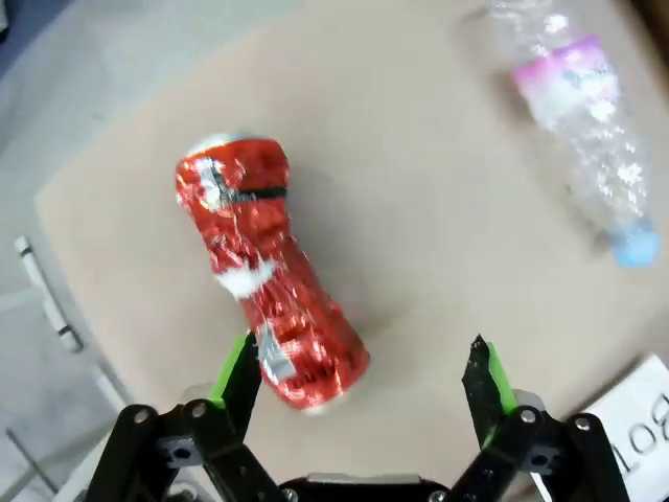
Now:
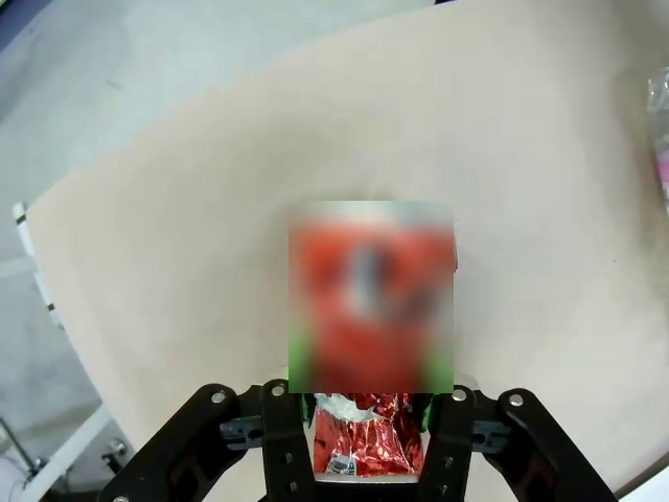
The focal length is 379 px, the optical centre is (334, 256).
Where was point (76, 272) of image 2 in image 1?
[75, 233]
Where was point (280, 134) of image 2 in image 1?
[205, 109]
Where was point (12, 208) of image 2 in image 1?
[15, 243]
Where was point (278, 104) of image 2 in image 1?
[202, 89]
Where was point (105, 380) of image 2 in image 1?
[99, 318]
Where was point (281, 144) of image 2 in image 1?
[206, 116]
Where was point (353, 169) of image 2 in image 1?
[255, 124]
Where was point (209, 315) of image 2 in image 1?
[169, 245]
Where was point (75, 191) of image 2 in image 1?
[72, 173]
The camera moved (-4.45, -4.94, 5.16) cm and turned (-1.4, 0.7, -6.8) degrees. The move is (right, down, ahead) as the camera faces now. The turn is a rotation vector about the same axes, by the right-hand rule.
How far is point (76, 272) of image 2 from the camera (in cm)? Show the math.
Same point in image 1: (75, 233)
Lens distortion: too large to triangulate
Depth by eye: about 16.0 cm
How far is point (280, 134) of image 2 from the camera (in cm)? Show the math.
Same point in image 1: (205, 109)
Lens distortion: too large to triangulate
Depth by eye: about 14.4 cm
